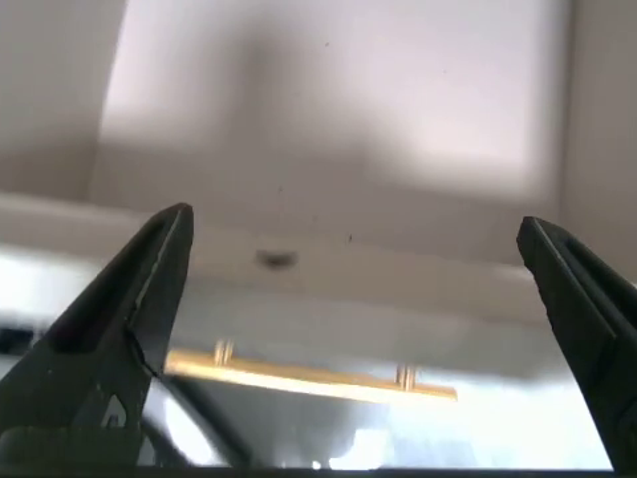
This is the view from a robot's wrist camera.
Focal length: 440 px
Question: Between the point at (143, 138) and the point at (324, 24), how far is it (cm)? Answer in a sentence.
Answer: The vector from the point at (324, 24) to the point at (143, 138) has a length of 16.5 centimetres.

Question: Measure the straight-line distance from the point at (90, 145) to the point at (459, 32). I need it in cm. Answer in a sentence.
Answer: Between the point at (90, 145) and the point at (459, 32), the distance is 29.5 centimetres.

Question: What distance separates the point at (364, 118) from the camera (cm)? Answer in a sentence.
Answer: The camera is separated from the point at (364, 118) by 33.3 centimetres.

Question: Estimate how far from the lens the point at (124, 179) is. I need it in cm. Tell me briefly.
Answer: The point at (124, 179) sits 31.7 centimetres from the camera.

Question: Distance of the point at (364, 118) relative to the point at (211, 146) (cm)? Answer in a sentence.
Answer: The estimated distance from the point at (364, 118) to the point at (211, 146) is 11.8 centimetres.

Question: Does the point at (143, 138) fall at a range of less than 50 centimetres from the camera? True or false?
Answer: true

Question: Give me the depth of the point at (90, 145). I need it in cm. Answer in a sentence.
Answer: The distance from the camera to the point at (90, 145) is 31.3 centimetres.

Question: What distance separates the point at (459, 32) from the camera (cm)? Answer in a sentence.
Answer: Relative to the camera, the point at (459, 32) sits at a depth of 34.2 centimetres.

